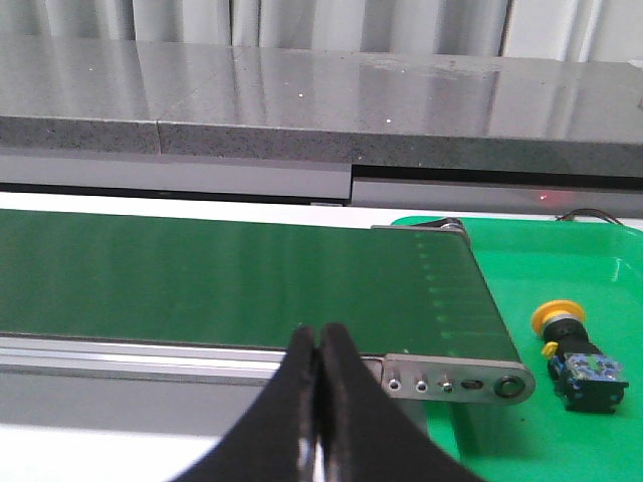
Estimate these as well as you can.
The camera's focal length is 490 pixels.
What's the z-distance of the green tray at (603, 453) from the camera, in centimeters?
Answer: 30.0 centimeters.
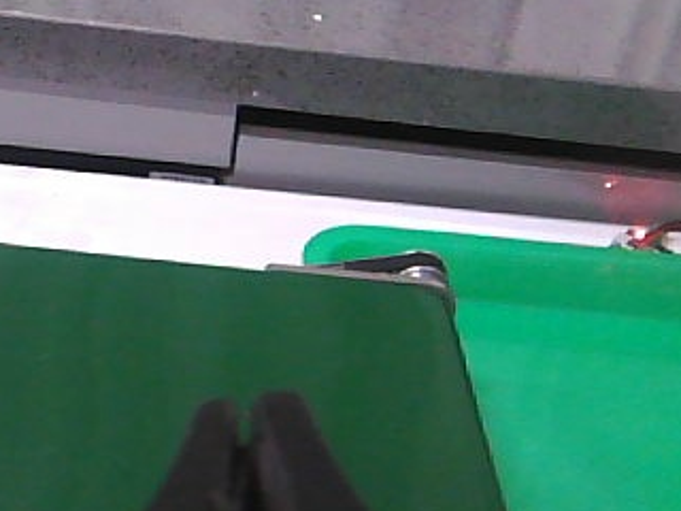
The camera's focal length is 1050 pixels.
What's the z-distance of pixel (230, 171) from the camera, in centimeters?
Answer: 62.8 centimeters.
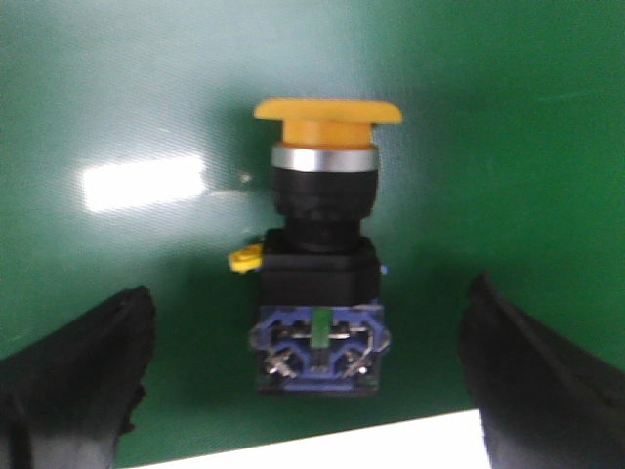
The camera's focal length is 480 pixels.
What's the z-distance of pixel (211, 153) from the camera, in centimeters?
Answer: 14.3 centimeters.
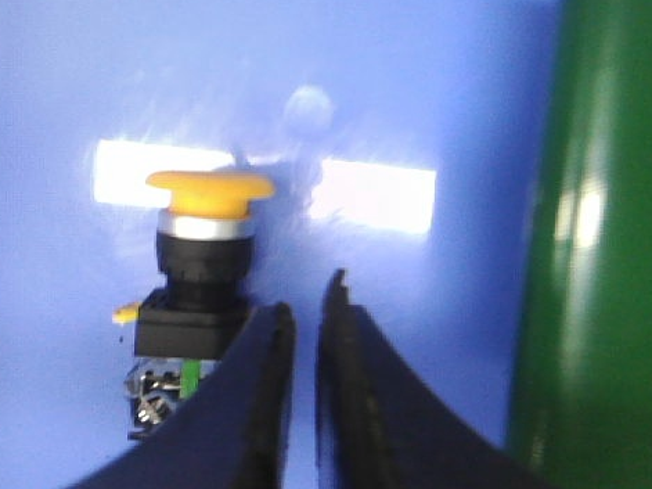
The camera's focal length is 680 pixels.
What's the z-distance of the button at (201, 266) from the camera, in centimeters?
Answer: 18.9 centimeters.
